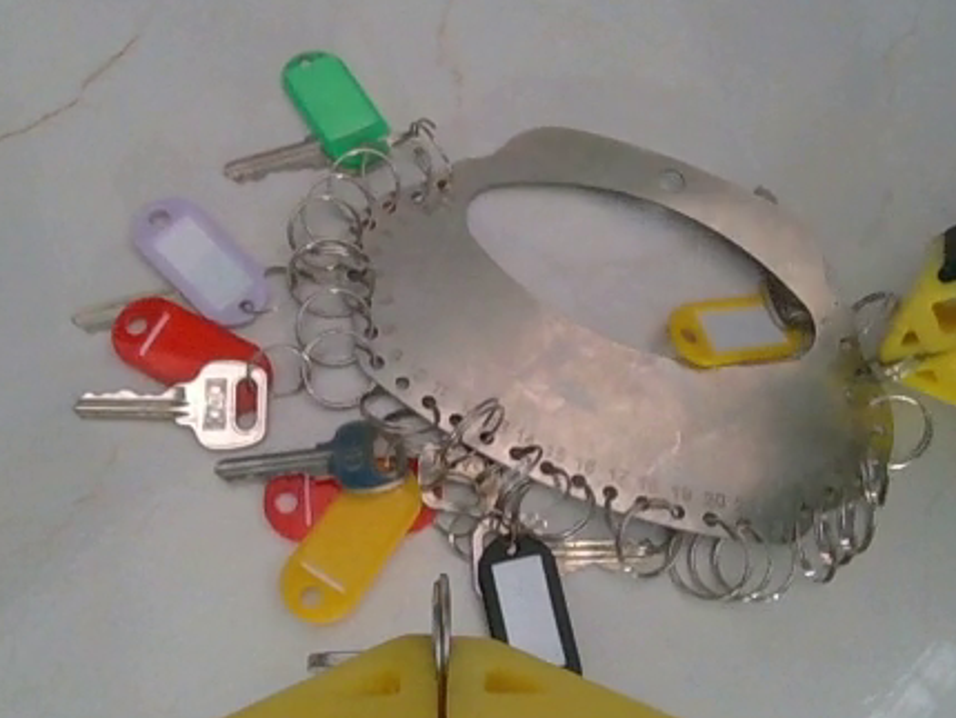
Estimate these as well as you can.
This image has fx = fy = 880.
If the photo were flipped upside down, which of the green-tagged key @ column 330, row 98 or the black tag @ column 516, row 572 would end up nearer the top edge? The black tag.
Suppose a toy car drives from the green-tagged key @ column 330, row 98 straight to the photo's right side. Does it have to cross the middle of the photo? Yes.
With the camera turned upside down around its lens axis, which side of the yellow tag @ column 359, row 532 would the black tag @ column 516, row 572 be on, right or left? Left.
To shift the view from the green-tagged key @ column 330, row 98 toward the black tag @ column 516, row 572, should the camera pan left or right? Right.
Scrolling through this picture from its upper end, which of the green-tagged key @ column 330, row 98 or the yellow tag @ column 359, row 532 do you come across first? The green-tagged key.
